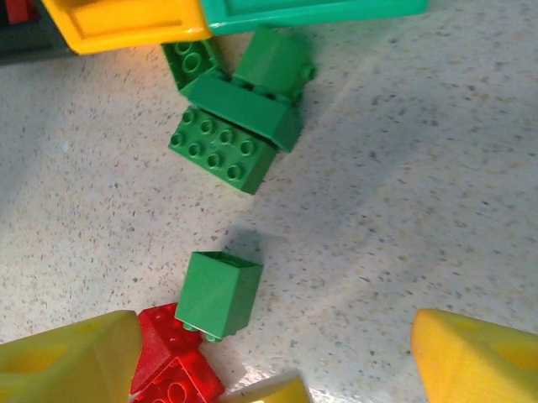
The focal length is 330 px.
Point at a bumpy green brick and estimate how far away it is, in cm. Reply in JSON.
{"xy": [275, 63], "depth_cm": 18.5}
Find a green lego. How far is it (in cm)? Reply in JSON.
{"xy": [221, 283], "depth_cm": 17.3}
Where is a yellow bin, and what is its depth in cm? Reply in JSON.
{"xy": [92, 25], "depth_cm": 22.6}
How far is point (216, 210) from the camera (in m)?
0.217
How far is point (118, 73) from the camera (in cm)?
26.8
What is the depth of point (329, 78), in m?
0.199
